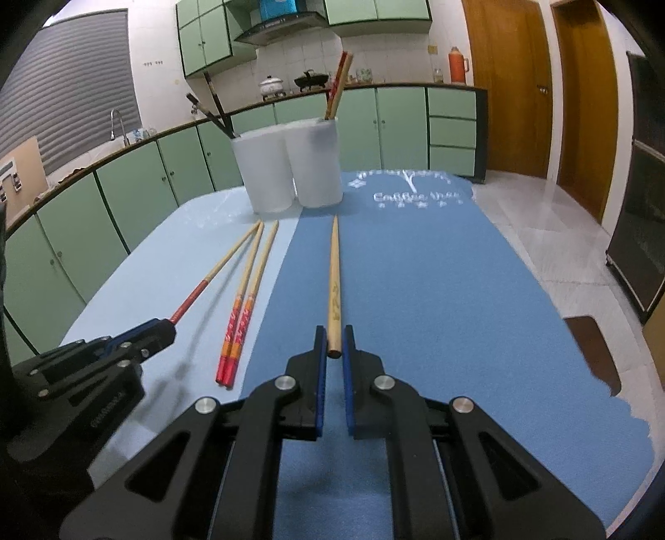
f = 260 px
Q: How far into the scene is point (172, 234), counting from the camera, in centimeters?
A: around 37.6 centimetres
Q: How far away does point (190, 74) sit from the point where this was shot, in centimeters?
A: around 167.1 centimetres
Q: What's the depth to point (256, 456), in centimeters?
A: around 4.5 centimetres
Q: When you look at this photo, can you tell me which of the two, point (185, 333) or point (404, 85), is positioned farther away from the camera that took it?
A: point (404, 85)
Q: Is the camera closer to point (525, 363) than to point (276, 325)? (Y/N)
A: Y
